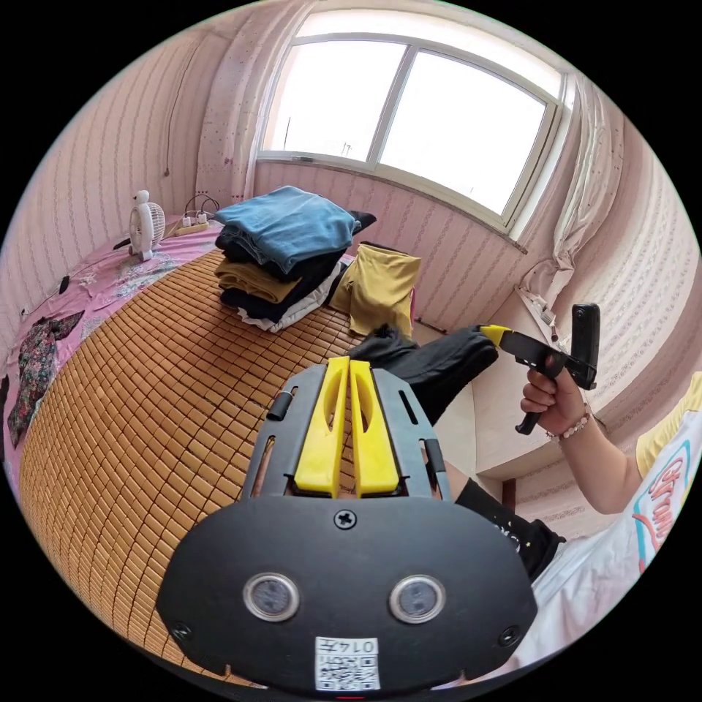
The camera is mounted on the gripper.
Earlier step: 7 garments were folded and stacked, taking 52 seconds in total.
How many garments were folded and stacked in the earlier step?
7 garments were folded and stacked in the earlier step.
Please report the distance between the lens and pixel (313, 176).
about 38.5 in
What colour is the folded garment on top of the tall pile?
The garment on top of the pile is blue.
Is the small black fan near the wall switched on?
The small fan is white, not black.
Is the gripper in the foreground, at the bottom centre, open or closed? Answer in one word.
Closed
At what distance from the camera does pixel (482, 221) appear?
about 35.4 in
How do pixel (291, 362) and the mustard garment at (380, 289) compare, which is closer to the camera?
pixel (291, 362)
